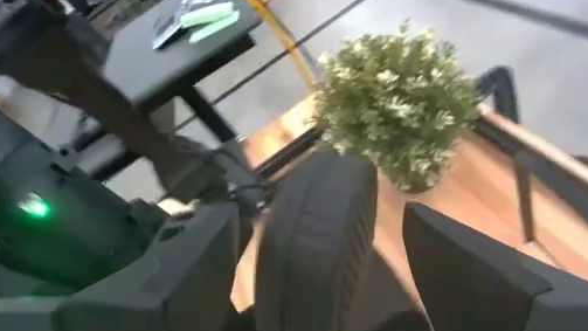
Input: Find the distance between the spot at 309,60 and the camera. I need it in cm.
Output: 251.4cm, roughly.
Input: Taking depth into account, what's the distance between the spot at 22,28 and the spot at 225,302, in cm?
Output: That's roughly 36.2cm.
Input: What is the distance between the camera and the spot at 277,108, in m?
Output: About 2.319m.
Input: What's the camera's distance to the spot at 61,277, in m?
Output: Maybe 0.160m.
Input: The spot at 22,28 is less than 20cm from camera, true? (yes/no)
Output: No
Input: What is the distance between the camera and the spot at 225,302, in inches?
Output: The spot at 225,302 sits about 3.6in away.
